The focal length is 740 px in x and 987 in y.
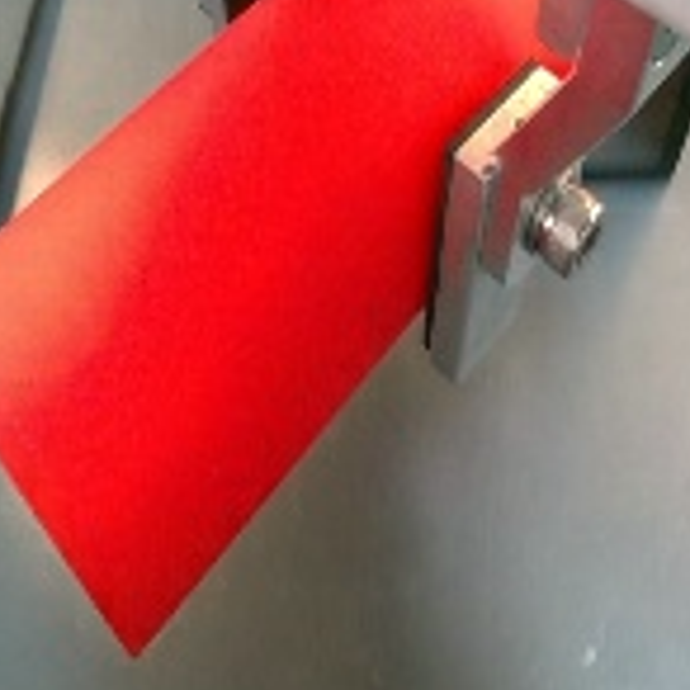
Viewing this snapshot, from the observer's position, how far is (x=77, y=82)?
0.271 metres

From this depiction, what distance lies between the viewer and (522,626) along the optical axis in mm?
180

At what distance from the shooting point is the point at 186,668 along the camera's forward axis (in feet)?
0.574

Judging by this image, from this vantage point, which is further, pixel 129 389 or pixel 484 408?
pixel 484 408

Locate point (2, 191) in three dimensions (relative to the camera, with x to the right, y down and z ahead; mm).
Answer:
(-116, -39, 246)

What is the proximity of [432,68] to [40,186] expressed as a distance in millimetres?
168

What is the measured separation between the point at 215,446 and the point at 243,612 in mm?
78

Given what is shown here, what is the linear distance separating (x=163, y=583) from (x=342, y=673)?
75mm

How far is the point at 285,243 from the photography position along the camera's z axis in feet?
0.382

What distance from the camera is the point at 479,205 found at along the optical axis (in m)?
0.118

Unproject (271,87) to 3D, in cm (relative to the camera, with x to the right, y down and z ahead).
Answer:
(-1.2, -3.2, 12.1)

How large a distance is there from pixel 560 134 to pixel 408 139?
2.5 centimetres

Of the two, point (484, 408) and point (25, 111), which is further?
point (25, 111)

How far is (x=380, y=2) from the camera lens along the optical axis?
0.427 ft

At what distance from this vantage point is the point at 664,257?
23.2 centimetres

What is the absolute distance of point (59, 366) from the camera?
0.102 meters

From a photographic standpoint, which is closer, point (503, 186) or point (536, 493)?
point (503, 186)

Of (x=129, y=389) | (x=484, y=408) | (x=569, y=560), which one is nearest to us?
(x=129, y=389)

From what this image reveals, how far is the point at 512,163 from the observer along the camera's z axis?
0.117 m

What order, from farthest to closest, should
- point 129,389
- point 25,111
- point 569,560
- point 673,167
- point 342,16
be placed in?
point 25,111 → point 673,167 → point 569,560 → point 342,16 → point 129,389

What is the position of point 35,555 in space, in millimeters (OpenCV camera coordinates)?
(-80, 41, 188)

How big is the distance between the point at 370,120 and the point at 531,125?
0.026 meters

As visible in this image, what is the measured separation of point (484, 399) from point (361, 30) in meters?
0.103
